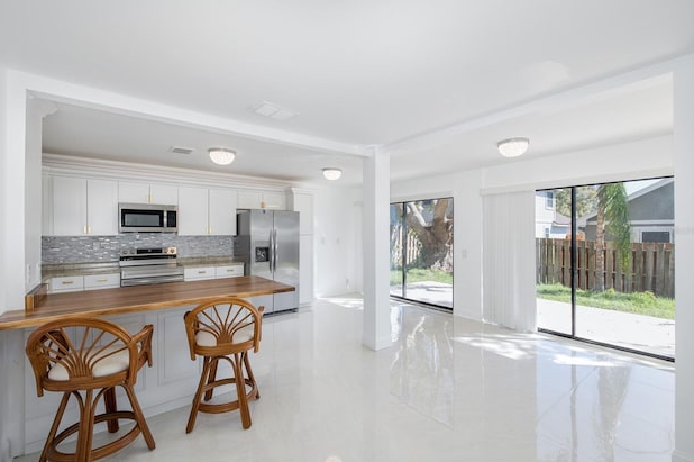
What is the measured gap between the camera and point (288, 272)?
5.78 meters

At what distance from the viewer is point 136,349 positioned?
6.13 ft

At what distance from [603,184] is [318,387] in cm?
407

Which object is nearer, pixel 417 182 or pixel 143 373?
pixel 143 373

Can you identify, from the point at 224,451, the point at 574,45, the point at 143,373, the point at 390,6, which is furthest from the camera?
the point at 143,373

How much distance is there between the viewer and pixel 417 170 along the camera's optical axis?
5.18m

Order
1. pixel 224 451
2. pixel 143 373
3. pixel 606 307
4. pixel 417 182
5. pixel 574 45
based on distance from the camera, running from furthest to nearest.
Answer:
pixel 417 182
pixel 606 307
pixel 143 373
pixel 224 451
pixel 574 45

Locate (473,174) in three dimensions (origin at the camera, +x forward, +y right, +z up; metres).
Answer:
(5.19, 2.01, 0.90)

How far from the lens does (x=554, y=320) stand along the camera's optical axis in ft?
14.8

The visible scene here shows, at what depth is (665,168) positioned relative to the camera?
11.1 feet

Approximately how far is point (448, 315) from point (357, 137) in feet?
11.5

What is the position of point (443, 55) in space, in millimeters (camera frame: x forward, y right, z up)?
(1810, 533, 975)

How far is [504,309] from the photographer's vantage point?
480cm

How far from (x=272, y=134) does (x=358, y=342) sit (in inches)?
107

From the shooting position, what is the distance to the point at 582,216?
4226 mm

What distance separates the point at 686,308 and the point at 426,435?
173cm

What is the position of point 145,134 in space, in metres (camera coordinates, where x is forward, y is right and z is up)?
(3.30, -2.06, 0.99)

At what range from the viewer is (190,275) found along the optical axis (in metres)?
4.94

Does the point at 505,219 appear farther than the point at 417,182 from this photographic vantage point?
No

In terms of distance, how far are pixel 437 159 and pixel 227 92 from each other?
2929 mm

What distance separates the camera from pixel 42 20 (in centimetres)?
153

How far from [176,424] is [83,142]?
10.4ft
